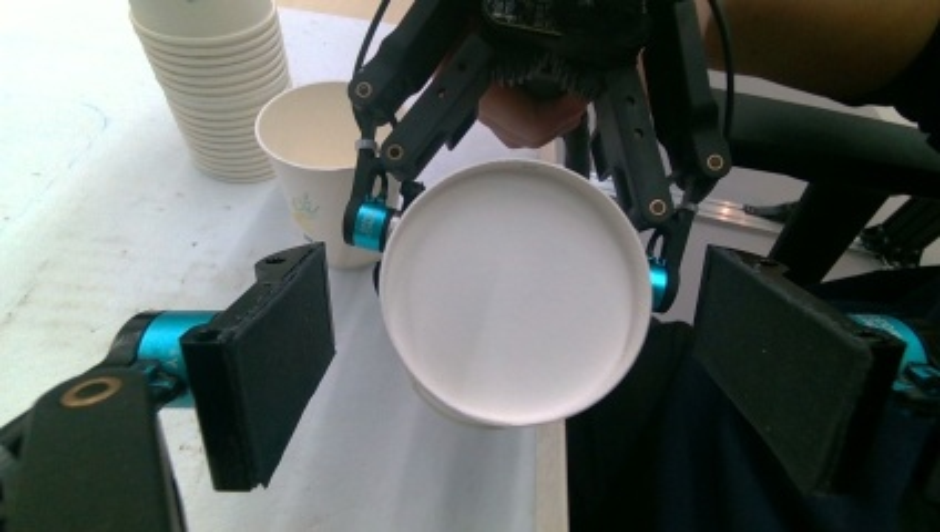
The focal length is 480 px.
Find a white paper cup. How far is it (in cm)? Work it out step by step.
Pixel: (304, 127)
Endpoints: (295, 90), (345, 267)
Apparent size = √((345 − 295)² + (267 − 90)²) = 184 px
Physical size ≈ 9.5 cm
Distance = focal length × physical size ÷ apparent size = 480 × 9.5 ÷ 184 = 24.8 cm
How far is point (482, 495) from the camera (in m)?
0.207
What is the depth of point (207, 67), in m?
0.248
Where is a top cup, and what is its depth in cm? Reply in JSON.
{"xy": [200, 27], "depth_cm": 23.4}
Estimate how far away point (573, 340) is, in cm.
11.4
